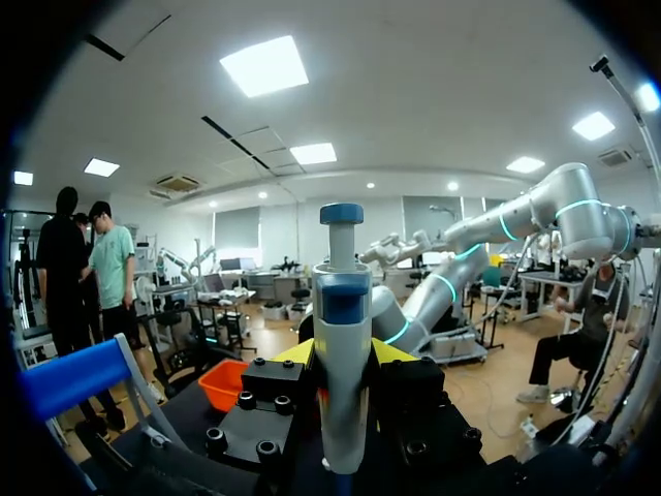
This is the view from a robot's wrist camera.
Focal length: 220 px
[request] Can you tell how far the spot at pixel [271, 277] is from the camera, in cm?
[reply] 525 cm
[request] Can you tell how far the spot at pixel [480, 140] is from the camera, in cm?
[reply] 226 cm
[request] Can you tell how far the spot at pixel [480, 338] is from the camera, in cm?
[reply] 200 cm
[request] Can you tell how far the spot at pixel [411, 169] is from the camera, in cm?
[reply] 356 cm
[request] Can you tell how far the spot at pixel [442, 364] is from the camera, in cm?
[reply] 184 cm
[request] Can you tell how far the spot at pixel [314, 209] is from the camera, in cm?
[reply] 527 cm
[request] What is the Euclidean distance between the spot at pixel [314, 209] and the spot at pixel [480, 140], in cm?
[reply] 399 cm
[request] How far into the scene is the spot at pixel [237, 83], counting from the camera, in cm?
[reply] 122 cm
